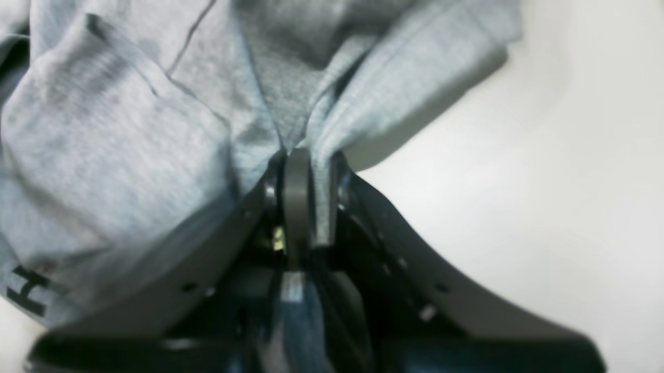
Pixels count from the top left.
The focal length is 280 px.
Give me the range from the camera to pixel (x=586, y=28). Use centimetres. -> The camera sees pixel (x=586, y=28) at a depth of 9.1 cm.
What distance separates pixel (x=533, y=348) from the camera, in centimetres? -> Pixel (x=533, y=348) appears at a camera distance of 3.9 cm.
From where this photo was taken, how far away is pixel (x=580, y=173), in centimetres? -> The z-distance from the camera to pixel (x=580, y=173) is 9.1 cm.
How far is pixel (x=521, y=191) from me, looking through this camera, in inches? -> Pixel (x=521, y=191) lies at roughly 3.7 in from the camera.
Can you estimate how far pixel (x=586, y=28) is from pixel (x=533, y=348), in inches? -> The vector from pixel (x=533, y=348) to pixel (x=586, y=28) has a length of 4.2 in.
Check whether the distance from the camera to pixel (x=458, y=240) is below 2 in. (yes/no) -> No
